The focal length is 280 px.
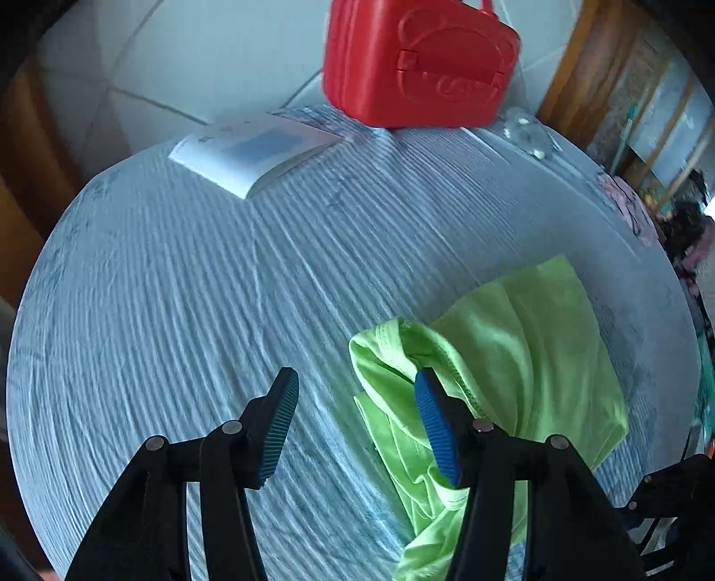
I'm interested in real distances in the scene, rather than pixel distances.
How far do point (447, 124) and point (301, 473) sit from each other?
48.6cm

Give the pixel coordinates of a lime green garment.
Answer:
(527, 357)

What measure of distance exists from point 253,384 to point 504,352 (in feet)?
0.56

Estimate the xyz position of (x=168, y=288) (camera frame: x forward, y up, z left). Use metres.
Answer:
(0.199, 0.012, 0.161)

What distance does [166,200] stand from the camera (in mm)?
246

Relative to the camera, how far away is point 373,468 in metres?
0.16

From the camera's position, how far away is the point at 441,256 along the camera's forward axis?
0.24 metres

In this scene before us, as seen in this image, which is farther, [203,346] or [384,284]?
[384,284]

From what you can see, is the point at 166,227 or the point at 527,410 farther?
the point at 166,227

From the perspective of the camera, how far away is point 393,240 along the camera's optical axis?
246 millimetres

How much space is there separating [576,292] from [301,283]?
268 millimetres

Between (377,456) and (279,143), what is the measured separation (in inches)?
13.34

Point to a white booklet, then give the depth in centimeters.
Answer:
(254,151), 27.1 centimeters

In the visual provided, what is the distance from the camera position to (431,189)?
290 mm

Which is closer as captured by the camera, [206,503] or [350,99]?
[206,503]

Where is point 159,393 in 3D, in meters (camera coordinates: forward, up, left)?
(0.160, -0.067, 0.146)

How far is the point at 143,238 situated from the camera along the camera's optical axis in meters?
0.22

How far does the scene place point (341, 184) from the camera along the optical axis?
0.28 meters

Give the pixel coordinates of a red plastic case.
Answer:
(420, 62)

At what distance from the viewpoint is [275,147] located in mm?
281

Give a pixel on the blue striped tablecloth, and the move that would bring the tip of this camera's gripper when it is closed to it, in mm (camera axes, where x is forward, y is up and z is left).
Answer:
[201, 291], offset (72, 45, 126)
